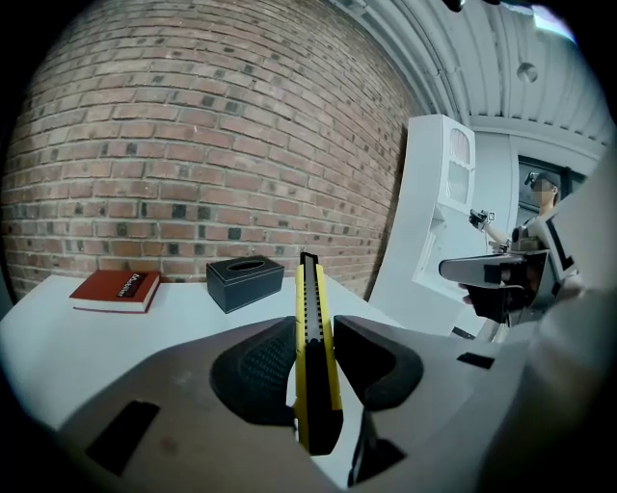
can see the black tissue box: Yes
